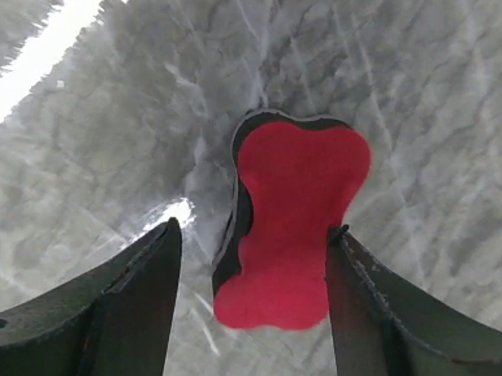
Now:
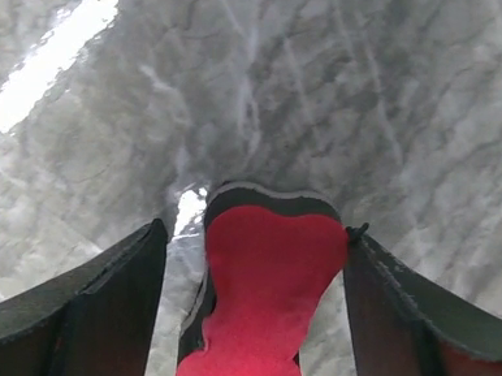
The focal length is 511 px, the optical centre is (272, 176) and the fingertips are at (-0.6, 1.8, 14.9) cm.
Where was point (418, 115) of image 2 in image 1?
[404, 104]
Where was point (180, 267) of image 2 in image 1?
[195, 251]
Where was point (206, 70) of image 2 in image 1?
[223, 68]
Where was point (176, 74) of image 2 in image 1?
[196, 72]
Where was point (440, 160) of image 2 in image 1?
[424, 144]
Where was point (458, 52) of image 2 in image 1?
[436, 49]
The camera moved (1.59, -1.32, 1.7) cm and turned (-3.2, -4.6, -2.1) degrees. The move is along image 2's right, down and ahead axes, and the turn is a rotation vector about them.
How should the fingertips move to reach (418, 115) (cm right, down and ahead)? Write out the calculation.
Match in image 1: (404, 104)
Lens distortion: small
Without the rotation = (404, 104) rotated by (3.2, 4.6, 2.1) degrees = (453, 78)
Parallax in y = 78 - 115 = -37 px
Pixels from centre = 78 - 176 = -98 px
Depth = (focal length * move down - pixels from centre * move ahead) / parallax = (511 * (-1.32) - (-98) * 1.7) / (-37) = (-674.52 - (-166.6)) / (-37) = -507.92 / (-37) = 13.7 cm
Right of the camera = (x - centre x) * depth / focal length = (418 - 272) * 13.7 / 511 = 3.9 cm
Down from the camera = (y - centre y) * depth / focal length = (115 - 176) * 13.7 / 511 = -1.6 cm
Offset = (right, down, depth) - fingertips = (3.9, -1.6, 13.7) - (-0.6, 1.8, 14.9) = (4.5, -3.4, -1.2) cm
Between the fingers? no
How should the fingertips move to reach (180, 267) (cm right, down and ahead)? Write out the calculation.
Match in image 1: (195, 251)
Lens distortion: small
Without the rotation = (195, 251) rotated by (3.2, 4.6, 2.1) degrees = (235, 219)
Parallax in x = 235 - 180 = 55 px
Pixels from centre = 235 - 272 = -37 px
Depth = (focal length * move right - pixels from centre * move ahead) / parallax = (511 * 1.59 - (-37) * 1.7) / 55 = (812.49 - (-62.9)) / 55 = 875.39 / 55 = 15.9 cm
Right of the camera = (x - centre x) * depth / focal length = (180 - 272) * 15.9 / 511 = -2.9 cm
Down from the camera = (y - centre y) * depth / focal length = (267 - 176) * 15.9 / 511 = 2.8 cm
Offset = (right, down, depth) - fingertips = (-2.9, 2.8, 15.9) - (-0.6, 1.8, 14.9) = (-2.3, 1.0, 1.0) cm
Between the fingers? maybe
